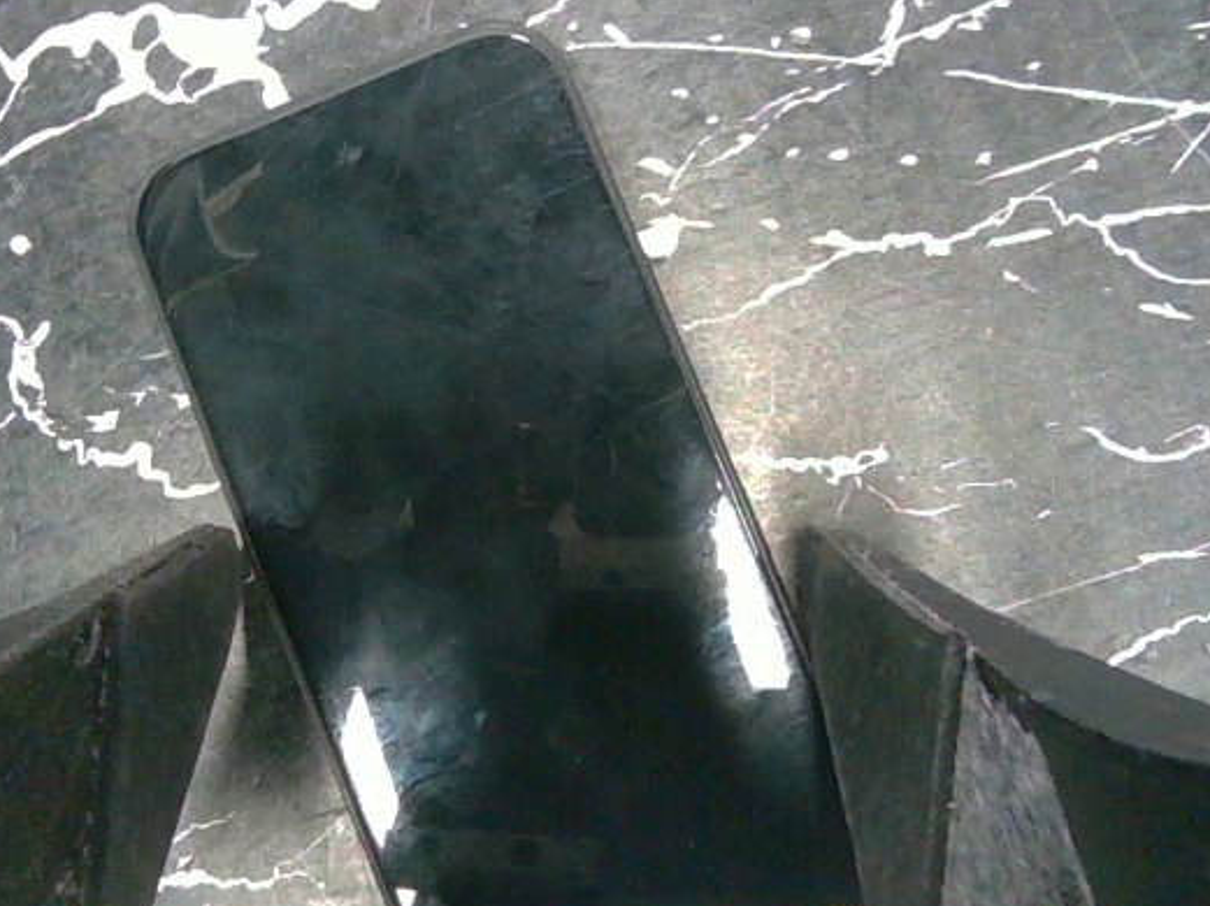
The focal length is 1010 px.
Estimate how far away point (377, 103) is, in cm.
15.6
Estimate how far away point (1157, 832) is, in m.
0.063
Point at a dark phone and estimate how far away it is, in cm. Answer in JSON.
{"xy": [500, 537], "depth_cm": 15.3}
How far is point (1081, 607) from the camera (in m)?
0.151
